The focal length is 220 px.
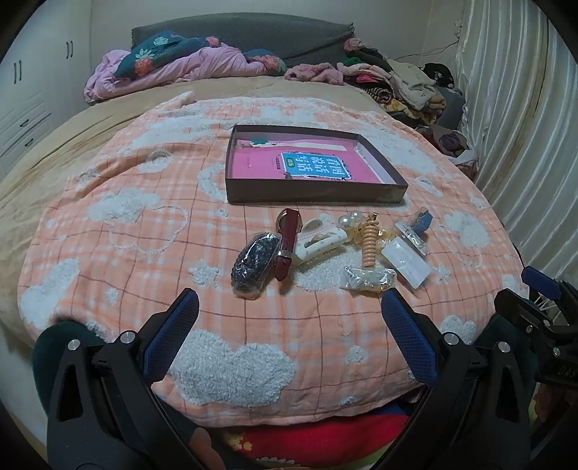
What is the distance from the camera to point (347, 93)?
1111 millimetres

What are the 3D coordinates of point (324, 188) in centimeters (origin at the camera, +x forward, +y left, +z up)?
(32.0, -5.2, 6.1)

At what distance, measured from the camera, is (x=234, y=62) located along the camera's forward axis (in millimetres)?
1153

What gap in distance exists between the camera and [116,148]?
16.47 inches

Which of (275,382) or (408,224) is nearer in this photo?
(275,382)

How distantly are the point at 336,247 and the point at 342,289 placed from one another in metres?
0.06

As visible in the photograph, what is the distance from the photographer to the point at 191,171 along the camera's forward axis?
0.36 m

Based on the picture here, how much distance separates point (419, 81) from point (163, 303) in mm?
2096

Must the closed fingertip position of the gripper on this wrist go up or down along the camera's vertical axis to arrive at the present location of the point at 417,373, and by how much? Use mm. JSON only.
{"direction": "down", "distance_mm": 22}

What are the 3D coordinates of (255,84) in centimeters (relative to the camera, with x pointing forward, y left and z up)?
(101.3, 17.6, 78.8)

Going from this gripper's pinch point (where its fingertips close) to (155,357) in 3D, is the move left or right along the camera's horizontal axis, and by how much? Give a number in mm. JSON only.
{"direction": "left", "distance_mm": 48}

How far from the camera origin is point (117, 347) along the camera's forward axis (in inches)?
2.14

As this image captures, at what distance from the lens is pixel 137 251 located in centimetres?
23.6

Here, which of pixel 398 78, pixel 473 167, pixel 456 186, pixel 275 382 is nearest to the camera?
pixel 275 382

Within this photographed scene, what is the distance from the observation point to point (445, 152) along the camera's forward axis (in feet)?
4.08

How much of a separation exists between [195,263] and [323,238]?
15.4cm

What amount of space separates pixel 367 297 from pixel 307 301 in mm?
73

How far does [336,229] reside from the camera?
27.7 cm

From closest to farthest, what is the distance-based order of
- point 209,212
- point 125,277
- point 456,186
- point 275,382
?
point 275,382 → point 125,277 → point 209,212 → point 456,186

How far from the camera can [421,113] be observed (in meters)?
1.44

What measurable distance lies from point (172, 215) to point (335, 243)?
0.723ft

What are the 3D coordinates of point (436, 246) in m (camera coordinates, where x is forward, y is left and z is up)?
(0.305, -0.241, -0.026)

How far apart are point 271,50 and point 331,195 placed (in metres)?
1.97

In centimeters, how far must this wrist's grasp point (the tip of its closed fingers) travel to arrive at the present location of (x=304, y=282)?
11.9

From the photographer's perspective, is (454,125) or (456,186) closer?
(456,186)

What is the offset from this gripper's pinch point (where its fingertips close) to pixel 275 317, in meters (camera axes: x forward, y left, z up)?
(0.084, 0.013, -0.054)

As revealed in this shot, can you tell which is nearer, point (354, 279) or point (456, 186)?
point (354, 279)
